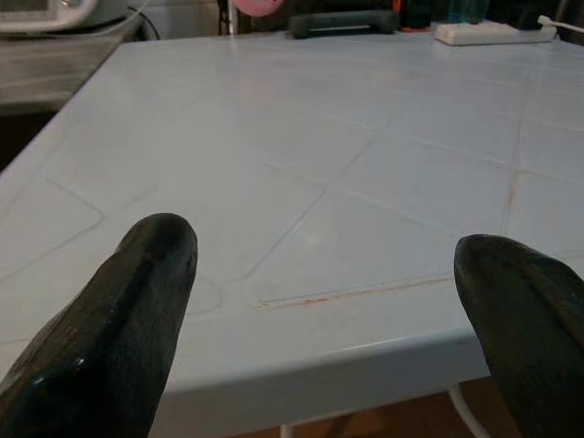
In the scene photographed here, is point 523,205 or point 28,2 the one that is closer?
point 523,205

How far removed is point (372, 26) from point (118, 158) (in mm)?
598

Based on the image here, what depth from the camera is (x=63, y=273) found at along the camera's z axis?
0.197 meters

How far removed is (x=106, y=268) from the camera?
7.5 centimetres

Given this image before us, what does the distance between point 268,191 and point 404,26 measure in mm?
645

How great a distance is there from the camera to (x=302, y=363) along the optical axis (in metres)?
0.152

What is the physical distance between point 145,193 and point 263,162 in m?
0.085

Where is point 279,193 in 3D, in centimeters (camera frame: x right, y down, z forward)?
(-0.8, -1.6, 25.7)

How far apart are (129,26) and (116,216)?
769 millimetres

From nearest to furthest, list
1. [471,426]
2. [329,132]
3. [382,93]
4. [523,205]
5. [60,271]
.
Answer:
1. [60,271]
2. [523,205]
3. [329,132]
4. [382,93]
5. [471,426]

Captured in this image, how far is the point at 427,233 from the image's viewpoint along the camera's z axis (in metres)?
0.217

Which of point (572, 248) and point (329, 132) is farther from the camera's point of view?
point (329, 132)

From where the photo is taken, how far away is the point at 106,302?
65 mm

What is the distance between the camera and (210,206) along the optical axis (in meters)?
0.246

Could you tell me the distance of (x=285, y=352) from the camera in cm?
15.6

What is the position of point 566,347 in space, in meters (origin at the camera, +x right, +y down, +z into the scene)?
(0.043, 0.020, 0.061)

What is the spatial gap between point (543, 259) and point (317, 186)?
19.3 centimetres

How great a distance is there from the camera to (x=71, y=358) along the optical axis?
2.25 inches

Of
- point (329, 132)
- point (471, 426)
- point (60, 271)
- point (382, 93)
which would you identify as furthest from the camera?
point (471, 426)

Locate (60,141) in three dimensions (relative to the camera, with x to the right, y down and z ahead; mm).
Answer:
(-197, -67, 348)

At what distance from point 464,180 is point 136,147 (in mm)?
253

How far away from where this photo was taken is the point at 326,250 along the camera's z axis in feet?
0.682

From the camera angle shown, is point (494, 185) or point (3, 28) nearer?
point (494, 185)
